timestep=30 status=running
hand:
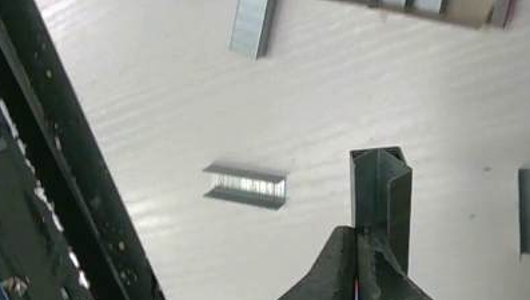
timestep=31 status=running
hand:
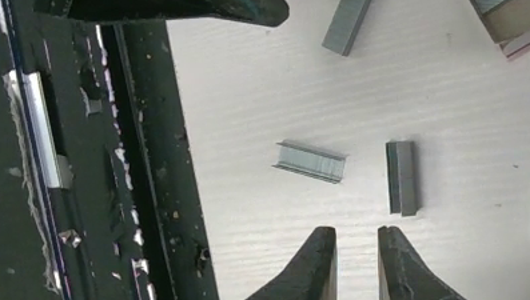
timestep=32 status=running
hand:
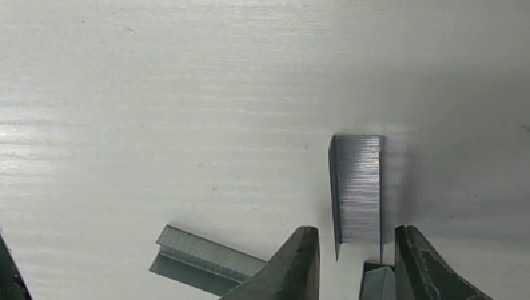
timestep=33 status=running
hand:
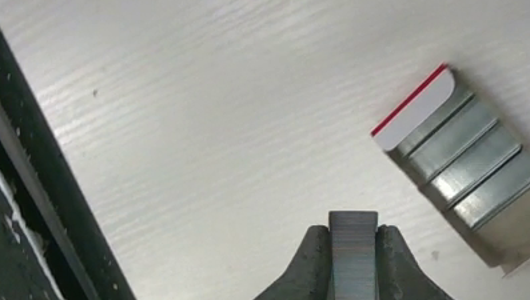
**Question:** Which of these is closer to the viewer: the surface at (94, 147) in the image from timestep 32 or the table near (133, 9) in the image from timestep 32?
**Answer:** the table near (133, 9) in the image from timestep 32

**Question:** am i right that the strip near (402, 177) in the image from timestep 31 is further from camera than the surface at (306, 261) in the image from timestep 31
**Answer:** yes

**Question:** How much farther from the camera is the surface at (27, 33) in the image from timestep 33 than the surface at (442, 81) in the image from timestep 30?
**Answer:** 7.4 centimeters

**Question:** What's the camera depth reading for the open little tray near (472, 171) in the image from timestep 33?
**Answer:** about 20.6 centimeters

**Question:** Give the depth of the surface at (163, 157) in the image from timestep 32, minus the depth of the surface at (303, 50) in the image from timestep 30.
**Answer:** -7.3 centimeters

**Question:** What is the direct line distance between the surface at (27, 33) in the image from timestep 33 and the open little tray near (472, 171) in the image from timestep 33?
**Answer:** about 20.9 centimeters

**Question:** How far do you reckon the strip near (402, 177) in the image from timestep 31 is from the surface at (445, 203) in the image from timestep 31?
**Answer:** about 2.6 centimeters

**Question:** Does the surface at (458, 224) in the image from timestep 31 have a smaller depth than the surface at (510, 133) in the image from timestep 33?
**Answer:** no

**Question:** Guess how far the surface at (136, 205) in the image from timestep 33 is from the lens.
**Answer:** about 28.2 centimeters

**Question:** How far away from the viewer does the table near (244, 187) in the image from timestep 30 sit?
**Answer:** about 25.9 centimeters

